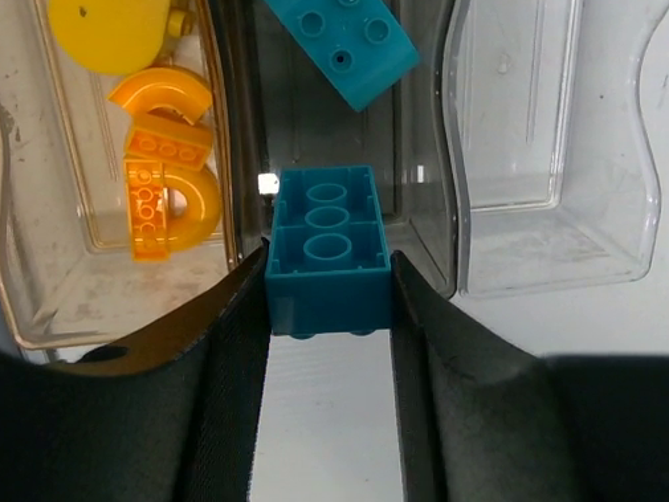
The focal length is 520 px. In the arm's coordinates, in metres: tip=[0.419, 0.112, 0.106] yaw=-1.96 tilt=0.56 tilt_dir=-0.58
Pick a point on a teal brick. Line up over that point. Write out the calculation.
Teal brick: pixel (329, 254)
Where the gripper would land: (331, 259)
Gap right in the image ≈ -0.001 m
Gap up in the image ≈ 0.005 m
Image right, in the arm's axes = (cos(yaw), sin(yaw)) = (cos(-1.96), sin(-1.96)) = (-0.379, -0.925)
Image up, in the arm's axes = (-sin(yaw), cos(yaw)) = (0.925, -0.379)
Move = gap right * image right + gap up * image up = -0.001 * (-0.379, -0.925) + 0.005 * (0.925, -0.379) = (0.005, -0.001) m
New position = tip + move = (0.419, 0.112) + (0.005, -0.001) = (0.424, 0.111) m
Distance to move = sqrt(0.005^2 + (-0.001)^2) = 0.005 m
Already lined up (within 0.02 m)? 0.005 < 0.02, so yes
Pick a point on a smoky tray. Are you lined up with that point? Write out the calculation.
Smoky tray: pixel (232, 77)
Where the gripper would land: (331, 259)
Gap right in the image ≈ -0.031 m
Gap up in the image ≈ 0.046 m
Image right, in the arm's axes = (cos(yaw), sin(yaw)) = (cos(-1.96), sin(-1.96)) = (-0.379, -0.925)
Image up, in the arm's axes = (-sin(yaw), cos(yaw)) = (0.925, -0.379)
Move = gap right * image right + gap up * image up = -0.031 * (-0.379, -0.925) + 0.046 * (0.925, -0.379) = (0.054, 0.011) m
New position = tip + move = (0.419, 0.112) + (0.054, 0.011) = (0.473, 0.123) m
Distance to move = sqrt(0.054^2 + 0.011^2) = 0.055 m
Lined up (within 0.02 m)? 0.055 >= 0.02, so no
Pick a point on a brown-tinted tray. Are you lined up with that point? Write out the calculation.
Brown-tinted tray: pixel (8, 208)
Where the gripper would land: (331, 259)
Gap right in the image ≈ -0.109 m
Gap up in the image ≈ 0.004 m
Image right, in the arm's axes = (cos(yaw), sin(yaw)) = (cos(-1.96), sin(-1.96)) = (-0.379, -0.925)
Image up, in the arm's axes = (-sin(yaw), cos(yaw)) = (0.925, -0.379)
Move = gap right * image right + gap up * image up = -0.109 * (-0.379, -0.925) + 0.004 * (0.925, -0.379) = (0.045, 0.099) m
New position = tip + move = (0.419, 0.112) + (0.045, 0.099) = (0.464, 0.211) m
Distance to move = sqrt(0.045^2 + 0.099^2) = 0.109 m
Lined up (within 0.02 m)? 0.109 >= 0.02, so no
